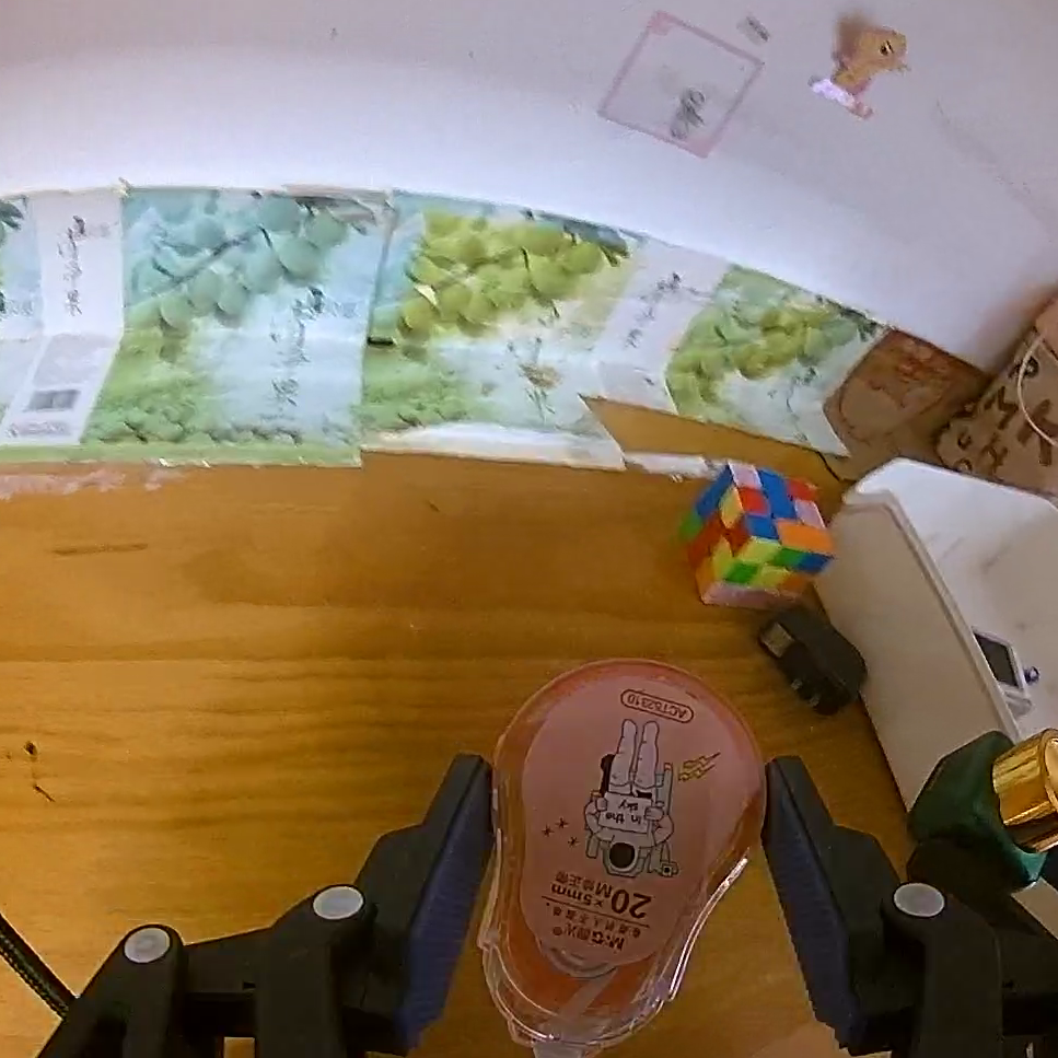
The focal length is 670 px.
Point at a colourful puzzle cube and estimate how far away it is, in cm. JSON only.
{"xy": [757, 538], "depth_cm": 32.0}
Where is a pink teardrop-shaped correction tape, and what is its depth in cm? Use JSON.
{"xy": [629, 790], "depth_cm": 10.8}
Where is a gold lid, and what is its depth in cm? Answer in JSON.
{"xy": [1043, 786], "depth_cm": 13.9}
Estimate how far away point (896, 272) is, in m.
0.431
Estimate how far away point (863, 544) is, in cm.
35.5
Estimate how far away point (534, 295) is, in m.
0.385
